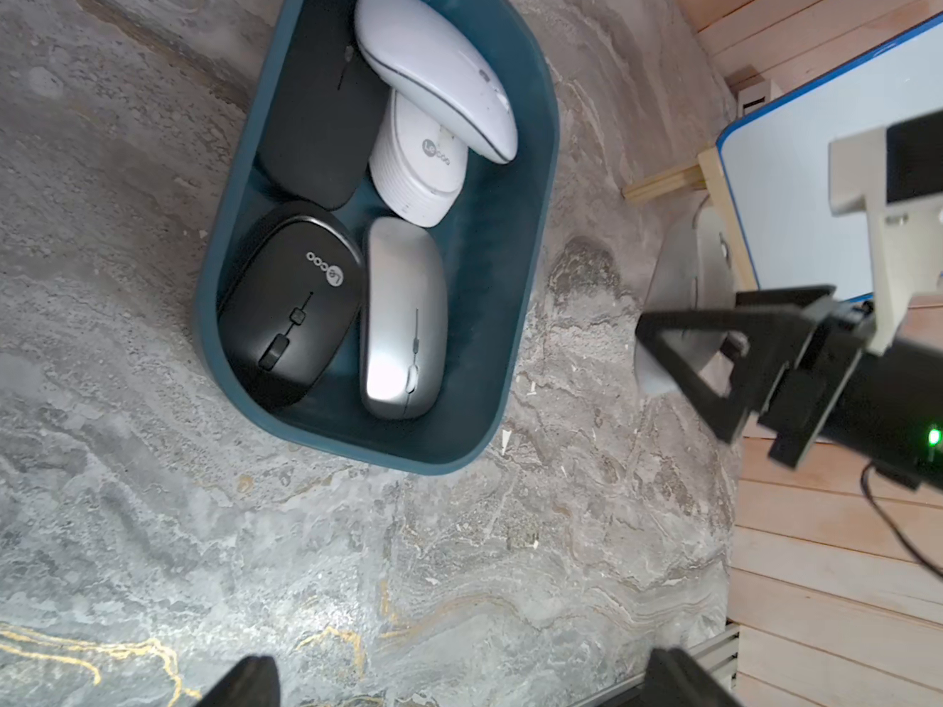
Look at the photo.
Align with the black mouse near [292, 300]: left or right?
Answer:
left
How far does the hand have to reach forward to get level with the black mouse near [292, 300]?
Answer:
15.4 centimeters
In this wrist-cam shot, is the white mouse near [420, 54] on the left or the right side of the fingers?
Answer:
left
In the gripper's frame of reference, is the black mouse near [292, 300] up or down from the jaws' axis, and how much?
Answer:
2.5 centimeters up
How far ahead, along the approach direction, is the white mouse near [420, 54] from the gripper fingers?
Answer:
22.2 centimeters
